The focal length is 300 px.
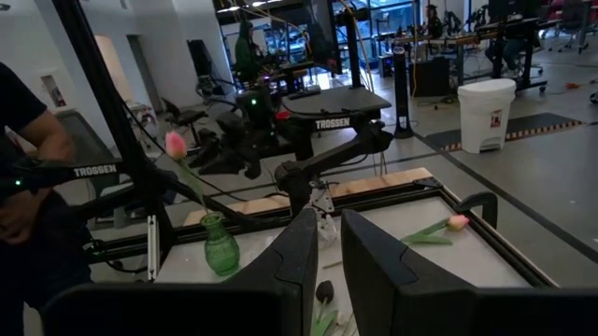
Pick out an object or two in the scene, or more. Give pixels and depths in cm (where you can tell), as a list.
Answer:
- person [27, 195]
- white bin [487, 114]: 271.0 cm

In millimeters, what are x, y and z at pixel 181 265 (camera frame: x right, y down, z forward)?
(-285, 229, 718)

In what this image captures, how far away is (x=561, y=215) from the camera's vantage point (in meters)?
1.920

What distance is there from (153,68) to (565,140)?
5769 millimetres

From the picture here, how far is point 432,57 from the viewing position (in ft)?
15.873

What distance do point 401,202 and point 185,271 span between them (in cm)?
56.3

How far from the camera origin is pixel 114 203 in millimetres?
790

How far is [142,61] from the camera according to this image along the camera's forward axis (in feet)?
16.801

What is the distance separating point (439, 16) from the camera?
4.664 m

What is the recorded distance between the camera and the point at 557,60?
522.8 cm

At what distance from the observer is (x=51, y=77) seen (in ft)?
13.863

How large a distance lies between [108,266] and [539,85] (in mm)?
5327

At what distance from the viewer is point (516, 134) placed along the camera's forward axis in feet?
10.238

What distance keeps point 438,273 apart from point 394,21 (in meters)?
5.495

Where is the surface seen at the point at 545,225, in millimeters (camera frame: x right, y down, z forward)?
(1506, 347, 1857)

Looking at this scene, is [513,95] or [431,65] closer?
[513,95]

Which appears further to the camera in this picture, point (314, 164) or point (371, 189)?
point (371, 189)

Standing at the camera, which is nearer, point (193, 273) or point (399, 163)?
point (193, 273)
